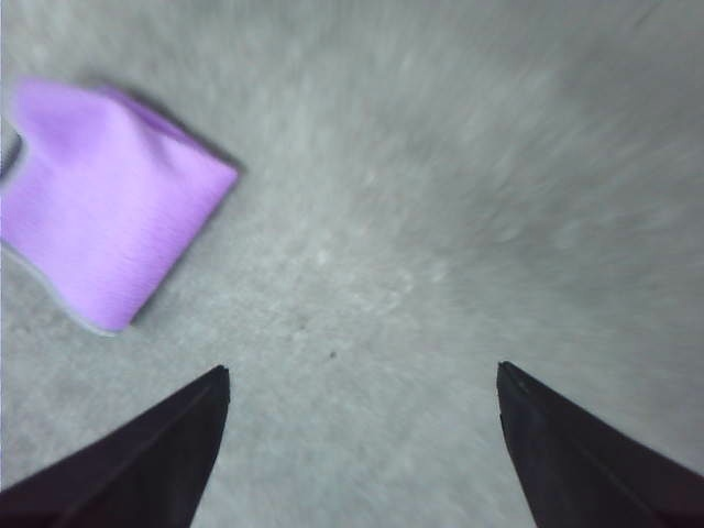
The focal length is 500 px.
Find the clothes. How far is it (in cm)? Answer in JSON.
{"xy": [105, 215], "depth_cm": 30.6}
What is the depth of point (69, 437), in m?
0.31
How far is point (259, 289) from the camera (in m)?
0.29
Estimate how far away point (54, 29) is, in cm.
33.9
